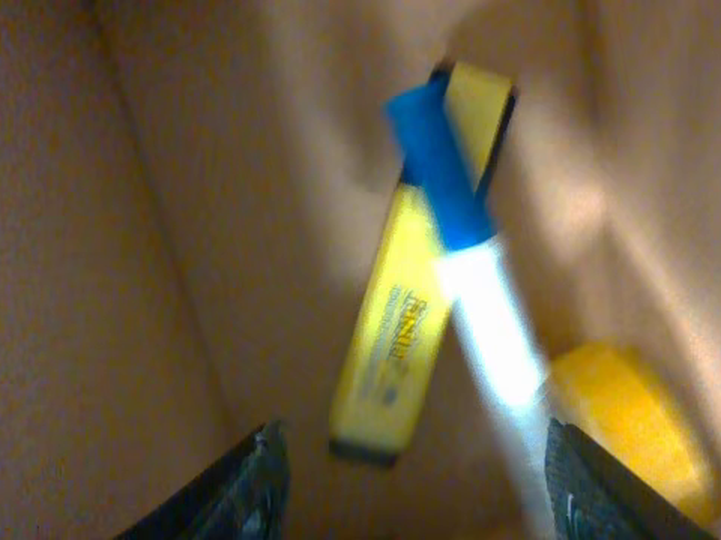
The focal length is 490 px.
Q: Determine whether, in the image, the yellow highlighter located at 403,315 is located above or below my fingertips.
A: above
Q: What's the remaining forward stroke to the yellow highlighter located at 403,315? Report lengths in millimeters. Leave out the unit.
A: 49
